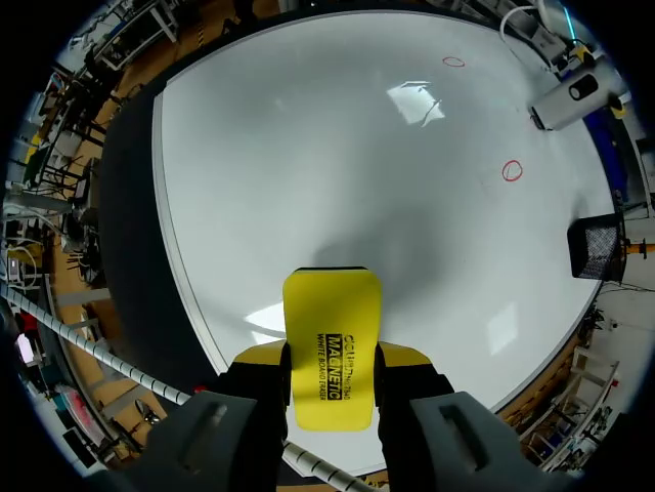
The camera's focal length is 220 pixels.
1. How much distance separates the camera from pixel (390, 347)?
Roughly 9.4 cm
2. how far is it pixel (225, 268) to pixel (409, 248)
Roughly 14.9 cm
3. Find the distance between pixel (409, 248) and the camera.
Roughly 16.1 cm
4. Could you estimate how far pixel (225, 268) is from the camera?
Roughly 16.2 cm
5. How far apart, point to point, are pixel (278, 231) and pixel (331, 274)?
Roughly 8.2 cm
